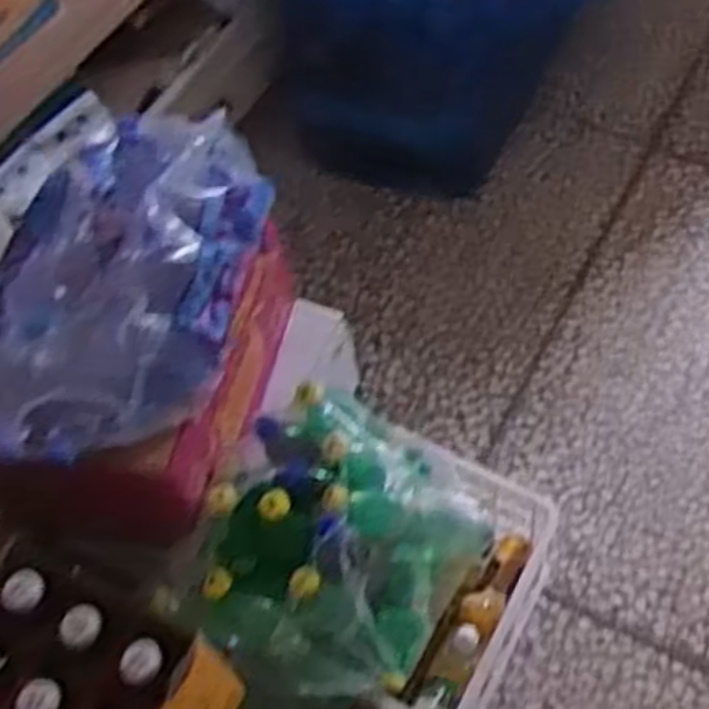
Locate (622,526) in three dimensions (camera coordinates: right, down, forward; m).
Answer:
(0.419, 0.268, 1.532)

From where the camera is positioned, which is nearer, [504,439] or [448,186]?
[504,439]

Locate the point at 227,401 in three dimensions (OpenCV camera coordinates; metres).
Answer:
(-0.157, 0.058, 1.267)

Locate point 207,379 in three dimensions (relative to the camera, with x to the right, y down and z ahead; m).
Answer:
(-0.158, 0.026, 1.102)

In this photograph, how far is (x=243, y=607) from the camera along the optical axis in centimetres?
117.0

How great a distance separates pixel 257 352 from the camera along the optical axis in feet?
4.265

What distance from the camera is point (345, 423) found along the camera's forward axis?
3.860ft

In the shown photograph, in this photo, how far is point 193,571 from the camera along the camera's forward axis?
3.891ft

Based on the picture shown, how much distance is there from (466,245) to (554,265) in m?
0.168

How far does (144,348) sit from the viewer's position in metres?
1.023

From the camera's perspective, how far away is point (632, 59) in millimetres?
1953

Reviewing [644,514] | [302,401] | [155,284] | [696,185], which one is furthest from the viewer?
[696,185]

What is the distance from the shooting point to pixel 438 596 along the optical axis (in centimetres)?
123.8

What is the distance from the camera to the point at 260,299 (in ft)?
4.204

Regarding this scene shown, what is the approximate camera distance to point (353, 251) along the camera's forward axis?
1.848m

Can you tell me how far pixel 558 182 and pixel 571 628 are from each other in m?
0.851

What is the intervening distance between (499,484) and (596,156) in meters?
0.802

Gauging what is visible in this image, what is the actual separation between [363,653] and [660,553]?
1.810ft

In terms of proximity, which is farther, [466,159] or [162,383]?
[466,159]

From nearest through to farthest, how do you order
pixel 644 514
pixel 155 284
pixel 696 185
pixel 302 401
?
pixel 155 284 < pixel 302 401 < pixel 644 514 < pixel 696 185

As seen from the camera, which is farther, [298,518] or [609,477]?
[609,477]

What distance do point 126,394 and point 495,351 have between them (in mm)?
830

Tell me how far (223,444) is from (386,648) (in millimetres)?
315
